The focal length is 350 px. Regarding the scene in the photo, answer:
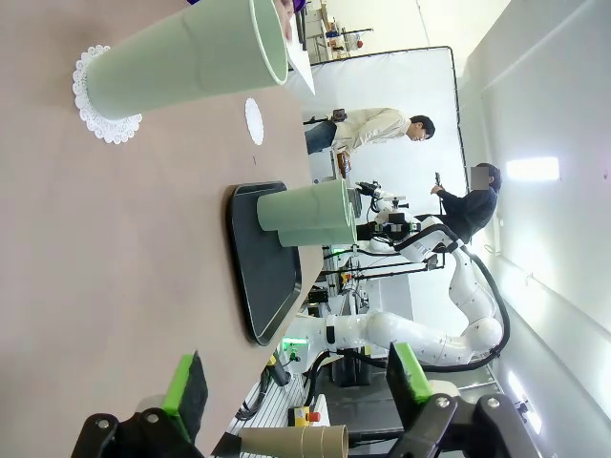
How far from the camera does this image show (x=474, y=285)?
102.8 cm

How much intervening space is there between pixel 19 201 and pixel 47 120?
0.066 meters

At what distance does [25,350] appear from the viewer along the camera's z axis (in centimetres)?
16.0

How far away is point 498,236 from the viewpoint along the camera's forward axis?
369.7 cm

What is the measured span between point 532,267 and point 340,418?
2.743 meters

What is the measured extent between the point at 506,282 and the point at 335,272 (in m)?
2.320

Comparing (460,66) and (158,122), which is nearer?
(158,122)

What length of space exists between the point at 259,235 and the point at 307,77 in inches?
48.03

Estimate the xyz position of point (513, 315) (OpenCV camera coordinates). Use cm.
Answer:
(238.1, 90.4, 331.3)

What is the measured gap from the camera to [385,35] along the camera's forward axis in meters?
4.345

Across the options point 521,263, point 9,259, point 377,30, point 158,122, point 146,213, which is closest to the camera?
point 9,259

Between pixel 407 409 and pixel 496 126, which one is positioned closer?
pixel 407 409

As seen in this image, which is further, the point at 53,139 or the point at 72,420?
the point at 53,139

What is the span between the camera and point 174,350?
1.067ft

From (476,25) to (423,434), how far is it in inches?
199.40

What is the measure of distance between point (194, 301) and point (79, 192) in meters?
0.193

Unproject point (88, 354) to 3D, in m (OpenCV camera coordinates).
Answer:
(-0.158, 0.089, 0.214)

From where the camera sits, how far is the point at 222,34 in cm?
19.2

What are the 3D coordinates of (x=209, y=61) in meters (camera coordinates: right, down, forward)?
(-0.061, -0.116, 0.207)

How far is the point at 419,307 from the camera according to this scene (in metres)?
3.651

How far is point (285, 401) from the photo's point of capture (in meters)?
1.070

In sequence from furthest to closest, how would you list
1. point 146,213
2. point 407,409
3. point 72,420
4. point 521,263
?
point 521,263
point 146,213
point 72,420
point 407,409

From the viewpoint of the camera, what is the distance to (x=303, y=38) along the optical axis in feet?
5.066
